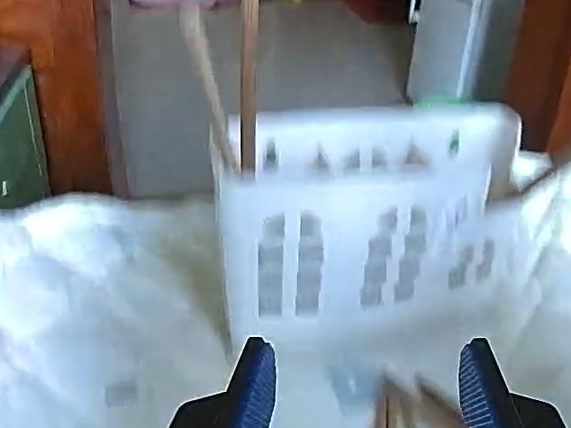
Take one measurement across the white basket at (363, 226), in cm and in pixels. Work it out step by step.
Real size ≈ 14.0 cm
Opposite edges: (364, 109), (377, 331)
Size in pixels = √((377 - 364)² + (331 - 109)²) = 222 px
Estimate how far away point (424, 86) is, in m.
2.397
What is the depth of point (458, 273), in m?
0.356
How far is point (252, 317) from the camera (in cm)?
32.3
